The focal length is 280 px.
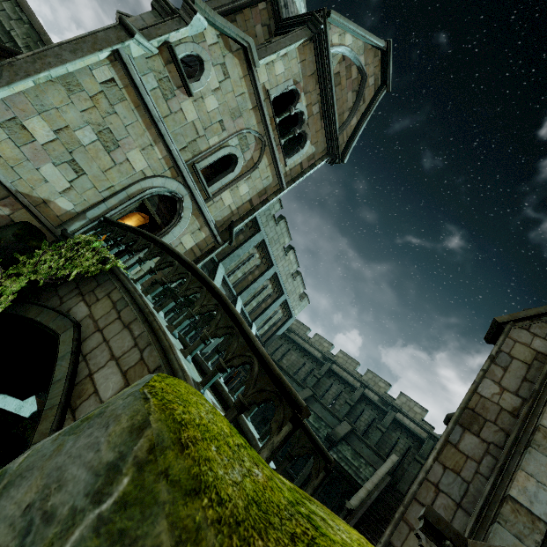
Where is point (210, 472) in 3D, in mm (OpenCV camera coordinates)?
(-188, 596, 852)

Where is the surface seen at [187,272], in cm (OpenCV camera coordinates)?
(-188, -2, 614)

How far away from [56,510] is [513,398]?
7.14 m

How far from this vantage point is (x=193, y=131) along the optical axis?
10.5 metres

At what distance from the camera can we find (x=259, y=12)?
12.6 meters

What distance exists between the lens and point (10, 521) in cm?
70

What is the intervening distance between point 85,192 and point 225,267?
359 inches

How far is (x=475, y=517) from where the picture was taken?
13.9ft

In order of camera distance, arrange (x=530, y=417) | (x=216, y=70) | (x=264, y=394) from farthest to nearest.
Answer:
(x=216, y=70) → (x=530, y=417) → (x=264, y=394)

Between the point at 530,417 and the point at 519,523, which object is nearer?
the point at 519,523

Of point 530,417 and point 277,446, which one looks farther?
point 530,417

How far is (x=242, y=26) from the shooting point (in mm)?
12408

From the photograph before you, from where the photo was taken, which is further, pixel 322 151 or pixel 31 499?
pixel 322 151

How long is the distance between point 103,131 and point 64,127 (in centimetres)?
96

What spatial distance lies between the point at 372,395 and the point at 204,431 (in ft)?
84.1

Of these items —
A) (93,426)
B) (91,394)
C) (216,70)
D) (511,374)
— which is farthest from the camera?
(216,70)

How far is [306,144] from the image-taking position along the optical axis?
14474mm

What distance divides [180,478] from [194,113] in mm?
11691

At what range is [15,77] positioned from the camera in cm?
681

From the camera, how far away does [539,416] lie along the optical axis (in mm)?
4758

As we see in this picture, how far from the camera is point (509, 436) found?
16.4 ft

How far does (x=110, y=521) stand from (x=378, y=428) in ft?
81.2

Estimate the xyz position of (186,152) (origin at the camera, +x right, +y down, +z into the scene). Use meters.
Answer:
(-3.29, -4.55, 10.59)
